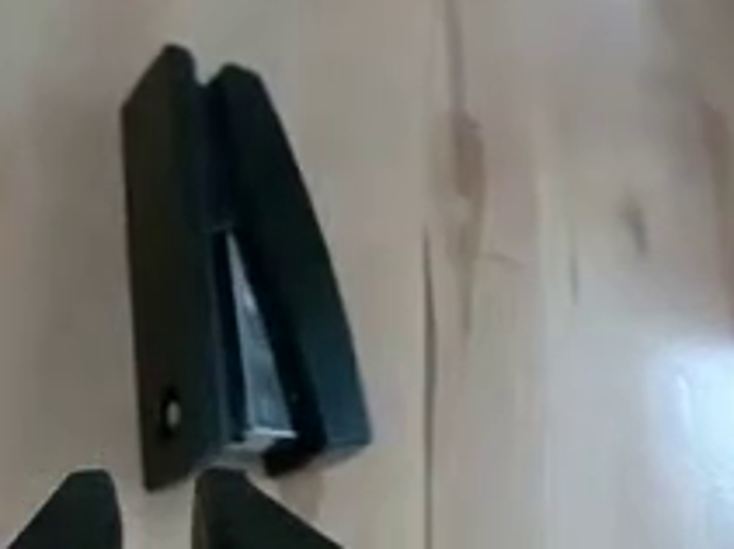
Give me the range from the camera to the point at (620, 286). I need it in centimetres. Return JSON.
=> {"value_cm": 40.8}
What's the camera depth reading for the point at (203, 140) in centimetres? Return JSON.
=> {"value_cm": 31.0}
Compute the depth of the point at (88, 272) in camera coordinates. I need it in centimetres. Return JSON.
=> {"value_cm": 30.6}
